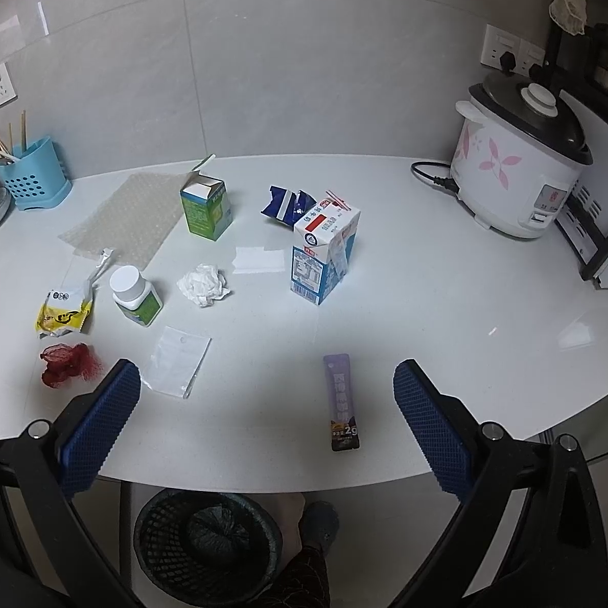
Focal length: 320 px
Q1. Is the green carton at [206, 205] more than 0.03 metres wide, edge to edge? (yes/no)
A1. Yes

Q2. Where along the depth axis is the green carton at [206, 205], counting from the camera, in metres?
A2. The green carton at [206, 205] sits about 0.388 metres away.

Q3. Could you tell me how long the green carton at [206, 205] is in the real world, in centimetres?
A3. It's 9.7 centimetres long.

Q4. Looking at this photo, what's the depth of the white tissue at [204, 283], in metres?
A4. Roughly 0.355 metres.

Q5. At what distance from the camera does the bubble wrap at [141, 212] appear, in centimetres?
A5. 48.0 centimetres or so.

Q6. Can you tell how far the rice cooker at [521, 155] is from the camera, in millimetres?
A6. Close to 314 millimetres.

